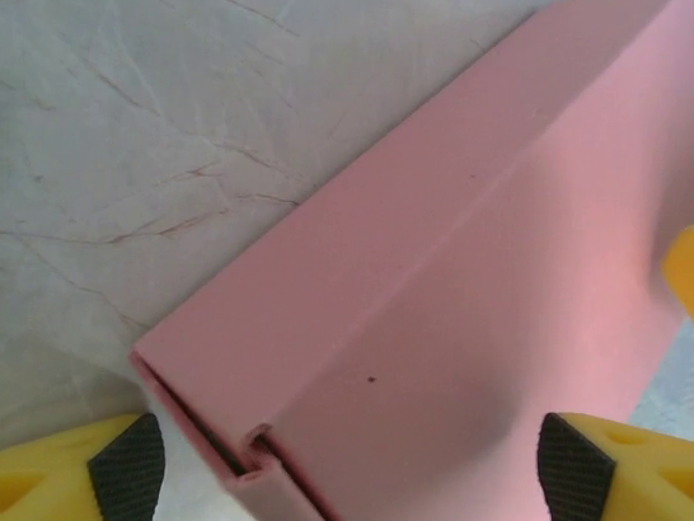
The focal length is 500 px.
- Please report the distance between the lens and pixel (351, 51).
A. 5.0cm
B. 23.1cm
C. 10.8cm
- C. 10.8cm
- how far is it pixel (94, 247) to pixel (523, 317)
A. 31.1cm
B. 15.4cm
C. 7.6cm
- C. 7.6cm
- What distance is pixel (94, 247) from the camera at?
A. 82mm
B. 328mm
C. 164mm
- A. 82mm
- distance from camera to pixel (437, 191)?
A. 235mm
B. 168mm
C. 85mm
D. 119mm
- C. 85mm
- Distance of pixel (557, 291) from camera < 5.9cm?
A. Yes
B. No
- B. No
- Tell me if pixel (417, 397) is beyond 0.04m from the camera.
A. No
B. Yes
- B. Yes
